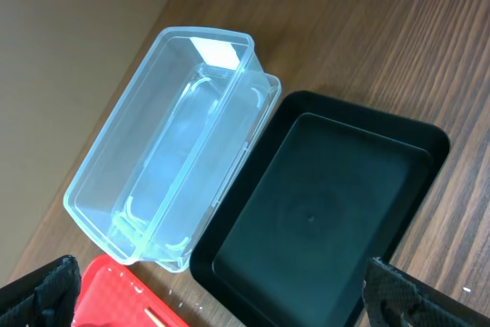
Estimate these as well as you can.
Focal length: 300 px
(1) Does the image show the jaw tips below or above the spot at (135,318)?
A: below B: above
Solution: B
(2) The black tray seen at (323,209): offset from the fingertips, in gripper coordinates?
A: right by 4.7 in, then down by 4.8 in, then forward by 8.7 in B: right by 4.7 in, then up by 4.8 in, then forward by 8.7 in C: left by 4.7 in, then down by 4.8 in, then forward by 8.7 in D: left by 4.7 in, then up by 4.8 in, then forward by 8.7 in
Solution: A
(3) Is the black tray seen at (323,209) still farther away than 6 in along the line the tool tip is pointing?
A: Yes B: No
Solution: A
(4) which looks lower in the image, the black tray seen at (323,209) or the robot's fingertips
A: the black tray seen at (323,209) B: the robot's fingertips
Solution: B
